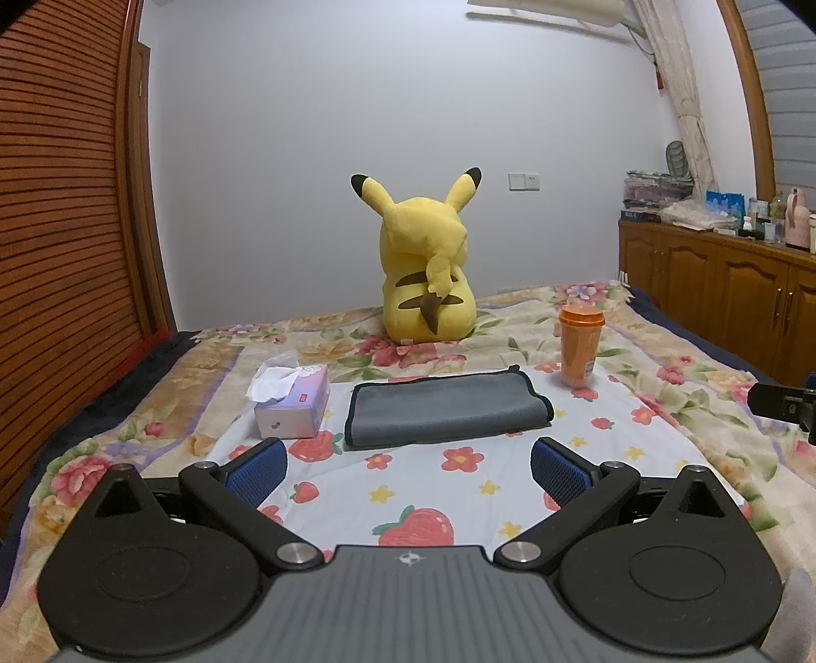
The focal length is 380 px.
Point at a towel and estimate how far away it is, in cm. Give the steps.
Location: (446, 406)
Edges: (346, 419), (544, 396)
Apparent size = √((544 − 346)² + (419 − 396)²) = 199 px
Physical size ≈ 29.9 cm
Distance from the camera = focal length × physical size ÷ apparent size = 380 × 29.9 ÷ 199 = 57.1 cm
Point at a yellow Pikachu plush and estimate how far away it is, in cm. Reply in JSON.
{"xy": [429, 276], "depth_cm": 84.9}
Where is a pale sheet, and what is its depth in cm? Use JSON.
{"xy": [475, 480], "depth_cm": 43.1}
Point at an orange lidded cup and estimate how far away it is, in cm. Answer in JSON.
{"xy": [581, 347], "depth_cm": 58.8}
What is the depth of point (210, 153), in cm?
154.4
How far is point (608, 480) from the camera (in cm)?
8.6
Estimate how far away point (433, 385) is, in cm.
65.7
